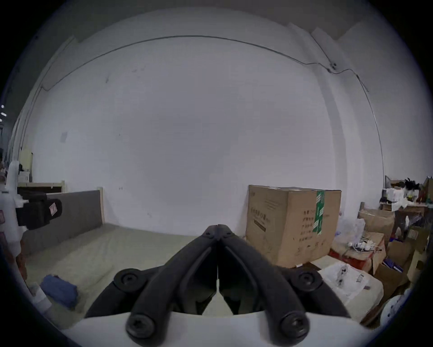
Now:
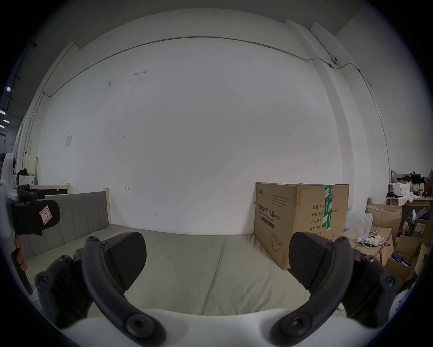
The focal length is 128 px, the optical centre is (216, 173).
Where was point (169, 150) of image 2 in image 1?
[163, 150]
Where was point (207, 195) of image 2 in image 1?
[200, 196]
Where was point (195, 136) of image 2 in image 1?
[190, 137]
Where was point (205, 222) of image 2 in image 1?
[198, 223]
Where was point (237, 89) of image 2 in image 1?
[233, 91]
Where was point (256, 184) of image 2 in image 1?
[249, 186]
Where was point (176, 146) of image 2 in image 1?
[171, 146]
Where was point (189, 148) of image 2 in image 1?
[183, 149]
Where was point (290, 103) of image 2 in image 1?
[286, 107]
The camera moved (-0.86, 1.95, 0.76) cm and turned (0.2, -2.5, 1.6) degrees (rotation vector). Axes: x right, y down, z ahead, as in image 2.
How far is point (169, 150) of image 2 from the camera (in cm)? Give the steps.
Match in image 1: (163, 150)
Lens distortion: small
With the camera's turn undone = (163, 150) rotated by (-0.2, 2.5, -1.6) degrees = (169, 152)
Shift in y = 152 − 150 = 2 px, too small to triangulate
Depth by eye ≈ 113.0 cm
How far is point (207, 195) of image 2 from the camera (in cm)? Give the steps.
Match in image 1: (200, 196)
Lens distortion: small
With the camera's turn undone = (200, 196) rotated by (-0.2, 2.5, -1.6) degrees = (206, 197)
Shift in y = 197 − 195 = 2 px, too small to triangulate
Depth by eye ≈ 113.8 cm
